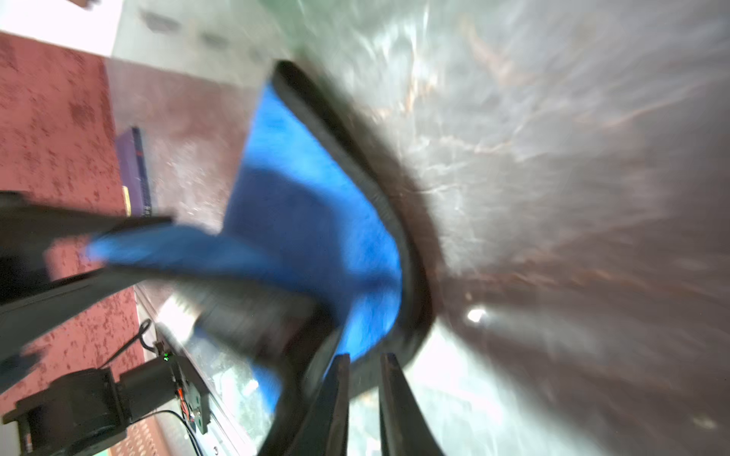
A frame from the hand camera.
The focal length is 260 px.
The point at (648, 50) — depth? Give it in centimetres.
Answer: 6.3
What's the distance to the point at (211, 88) from the camera position? Give it in centimetres.
Answer: 21.7
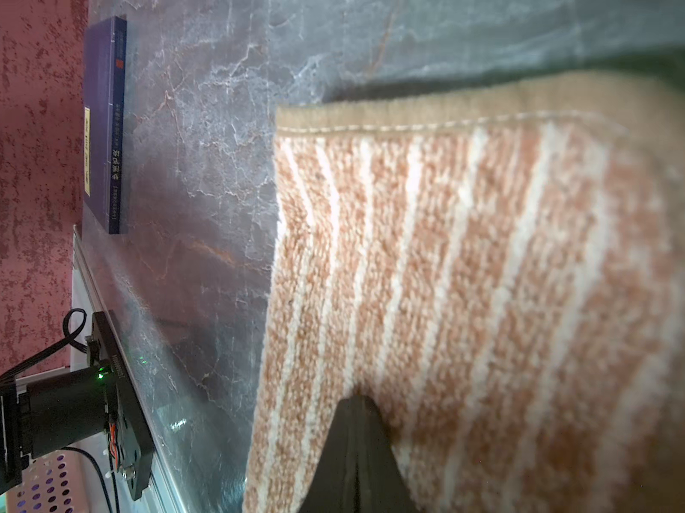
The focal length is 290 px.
The point at (531, 431) — depth? Give it in centimetres.
Answer: 6.4
What's the distance to the point at (454, 318) from the camera position? Give it in centimetres.
Answer: 7.4
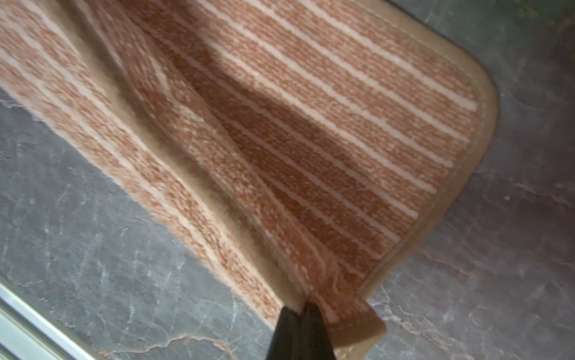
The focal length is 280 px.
The point at (119, 219) — depth? Give it in centimetres.
Answer: 16.8
What's the distance to the point at (522, 221) from the camera position? Give it in centimetres.
Answer: 13.2
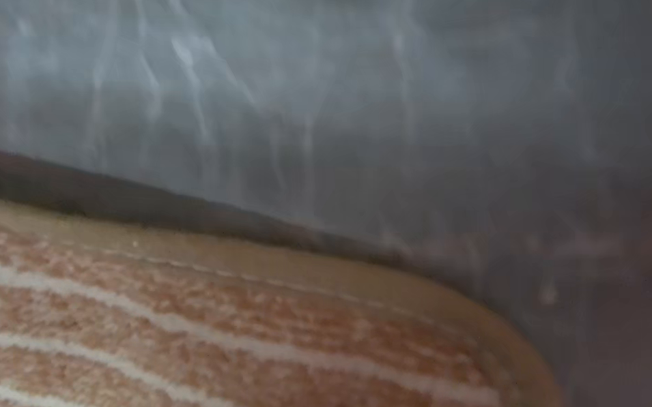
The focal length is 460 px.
The point at (541, 42) — depth? Give it in centimetres.
Answer: 8.1
What's the distance to the point at (545, 271) from the camera position? Give it in centimetres.
Answer: 8.5
